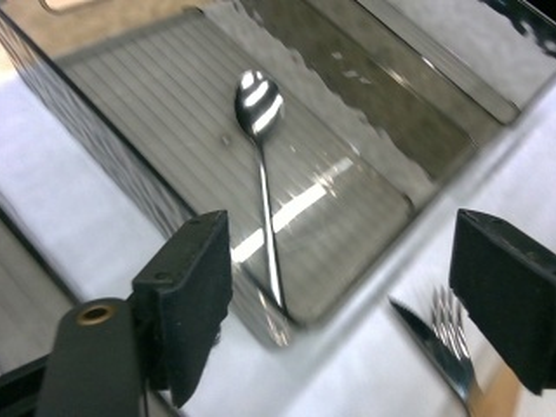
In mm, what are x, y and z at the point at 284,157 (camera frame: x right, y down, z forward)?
(5, -37, 273)

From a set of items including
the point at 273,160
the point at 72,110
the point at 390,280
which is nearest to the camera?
the point at 72,110

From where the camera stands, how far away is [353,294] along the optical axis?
9.24 inches

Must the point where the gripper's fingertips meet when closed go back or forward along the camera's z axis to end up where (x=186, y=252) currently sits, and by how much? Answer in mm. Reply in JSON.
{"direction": "back", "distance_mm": 33}

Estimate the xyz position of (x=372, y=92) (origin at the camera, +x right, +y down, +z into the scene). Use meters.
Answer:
(0.081, -0.099, 0.317)

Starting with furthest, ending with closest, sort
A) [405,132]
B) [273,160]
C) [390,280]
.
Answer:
[405,132]
[273,160]
[390,280]

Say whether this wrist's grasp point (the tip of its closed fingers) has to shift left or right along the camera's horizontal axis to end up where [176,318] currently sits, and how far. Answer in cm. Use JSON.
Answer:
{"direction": "left", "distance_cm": 3.8}

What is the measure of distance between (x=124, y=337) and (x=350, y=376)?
0.18 metres

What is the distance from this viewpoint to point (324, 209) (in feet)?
0.85

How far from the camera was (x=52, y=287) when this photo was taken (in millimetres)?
208

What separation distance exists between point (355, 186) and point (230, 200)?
9.1cm

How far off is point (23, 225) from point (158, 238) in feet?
0.24

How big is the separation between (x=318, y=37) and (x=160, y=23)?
0.433ft

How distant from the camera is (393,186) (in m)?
0.28

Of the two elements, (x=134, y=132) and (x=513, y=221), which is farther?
(x=513, y=221)

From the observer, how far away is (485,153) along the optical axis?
31.2cm

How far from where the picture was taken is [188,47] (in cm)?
30.9

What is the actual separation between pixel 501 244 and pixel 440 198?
0.22 meters

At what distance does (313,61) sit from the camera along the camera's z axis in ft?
1.04

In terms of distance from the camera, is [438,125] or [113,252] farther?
[438,125]

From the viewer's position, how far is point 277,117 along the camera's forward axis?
0.27 metres

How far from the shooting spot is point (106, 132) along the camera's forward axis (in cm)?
18.5

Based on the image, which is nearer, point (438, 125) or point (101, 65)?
point (101, 65)

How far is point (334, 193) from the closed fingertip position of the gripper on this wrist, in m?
0.16

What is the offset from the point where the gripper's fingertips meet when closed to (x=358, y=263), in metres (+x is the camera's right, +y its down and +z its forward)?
(0.033, 0.028, 0.132)

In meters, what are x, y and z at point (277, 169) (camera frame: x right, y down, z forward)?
(0.000, -0.028, 0.268)

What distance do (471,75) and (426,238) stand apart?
0.656 ft
